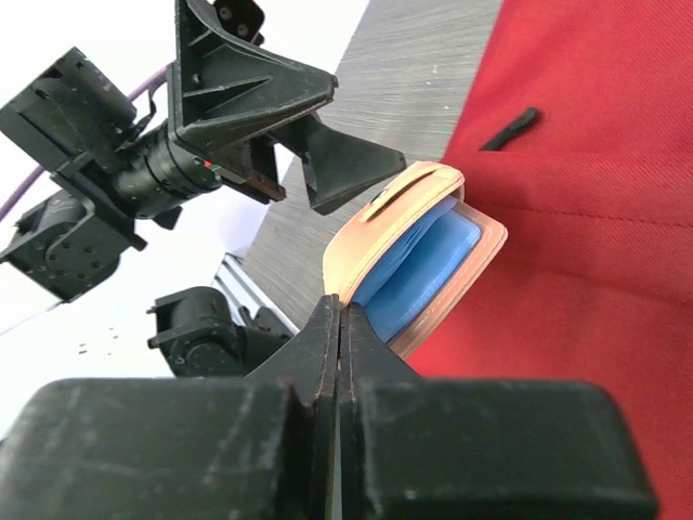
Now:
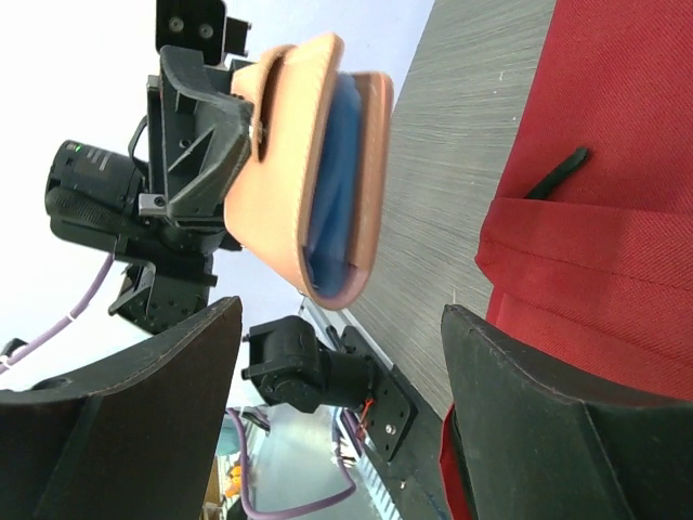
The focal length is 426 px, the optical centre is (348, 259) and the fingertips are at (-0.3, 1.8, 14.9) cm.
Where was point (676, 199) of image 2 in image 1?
[619, 148]
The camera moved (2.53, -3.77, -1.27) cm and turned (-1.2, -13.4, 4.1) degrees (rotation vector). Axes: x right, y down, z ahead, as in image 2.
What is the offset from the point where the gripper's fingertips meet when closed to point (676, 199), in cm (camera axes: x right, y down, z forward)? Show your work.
In image 1: (619, 148)
Lens distortion: small
Without the rotation = (619, 148) rotated by (1.2, 13.4, -4.1) degrees = (778, 87)
Parallax in y = 87 - 199 = -112 px
Pixels from centre = 87 - 259 = -172 px
Depth = (focal length · move down - pixels from centre · move ahead) / parallax = (426 · (-3.77) - (-172) · (-1.27)) / (-112) = (-1606.02 - 218.44) / (-112) = -1824.46 / (-112) = 16.3 cm
Right of the camera ≈ 12.8 cm
Down from the camera ≈ -2.3 cm
Offset = (right, down, depth) - fingertips = (12.8, -2.3, 16.3) - (-0.3, 1.8, 14.9) = (13.1, -4.1, 1.4) cm
Between the fingers? no
